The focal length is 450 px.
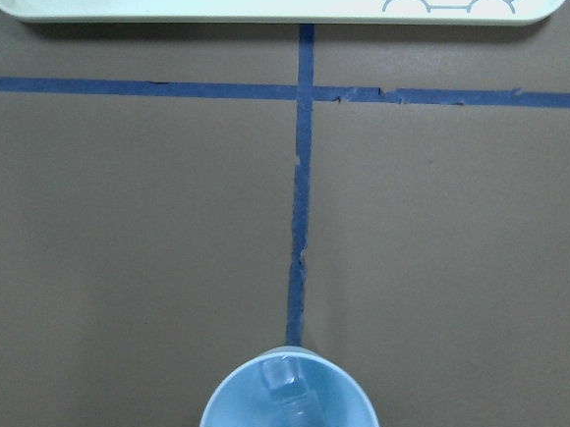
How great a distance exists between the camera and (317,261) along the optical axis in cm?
28.0

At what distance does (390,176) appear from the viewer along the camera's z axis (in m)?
0.286

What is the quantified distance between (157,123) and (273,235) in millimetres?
105

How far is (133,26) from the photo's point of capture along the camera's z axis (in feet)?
0.991

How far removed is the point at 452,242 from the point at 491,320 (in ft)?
0.169

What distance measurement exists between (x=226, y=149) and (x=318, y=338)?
131mm

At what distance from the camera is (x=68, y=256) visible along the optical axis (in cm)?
28.3

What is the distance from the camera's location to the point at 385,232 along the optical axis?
0.925ft

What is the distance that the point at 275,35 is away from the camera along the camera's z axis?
0.299 m

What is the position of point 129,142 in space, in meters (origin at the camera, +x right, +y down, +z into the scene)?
(-0.100, -0.046, 0.292)

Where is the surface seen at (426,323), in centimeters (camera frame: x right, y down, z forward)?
(8.5, 6.6, 27.4)

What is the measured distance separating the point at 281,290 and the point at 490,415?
0.143 m

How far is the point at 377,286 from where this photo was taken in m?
0.278

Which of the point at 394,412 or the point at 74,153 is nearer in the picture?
the point at 394,412

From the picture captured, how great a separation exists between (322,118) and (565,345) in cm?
20.1

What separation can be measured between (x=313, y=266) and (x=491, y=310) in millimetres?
110

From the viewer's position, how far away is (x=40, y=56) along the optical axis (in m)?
0.301

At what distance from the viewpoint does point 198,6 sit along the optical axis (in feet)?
0.989

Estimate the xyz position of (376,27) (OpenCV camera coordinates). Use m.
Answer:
(0.060, -0.121, 0.299)

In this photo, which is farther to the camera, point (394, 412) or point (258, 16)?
point (258, 16)
